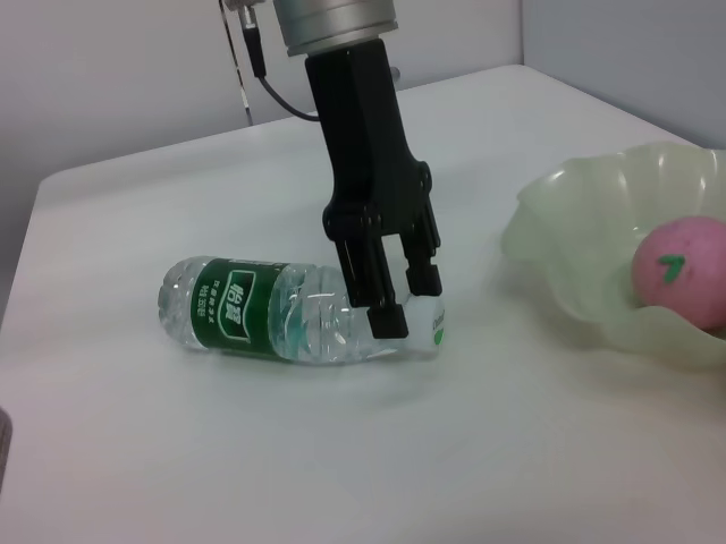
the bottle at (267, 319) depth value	40.4cm
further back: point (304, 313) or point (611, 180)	point (611, 180)
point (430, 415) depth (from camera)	37.8cm
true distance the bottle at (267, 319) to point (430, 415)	11.0cm
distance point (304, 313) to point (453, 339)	9.7cm
